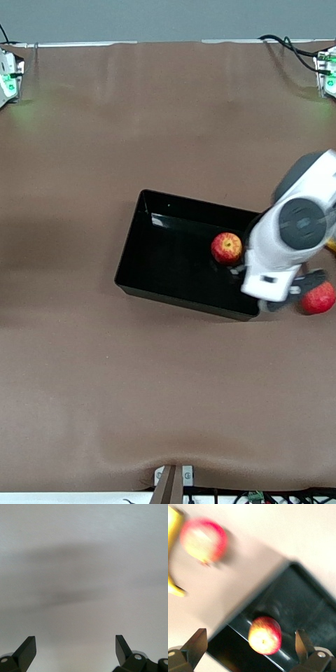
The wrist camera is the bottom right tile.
- the apple @ <265, 635> separation from fingertips: 0.137m
- fingertip aim correction toward the box @ <318, 601>: right: 0.136m; up: 0.001m
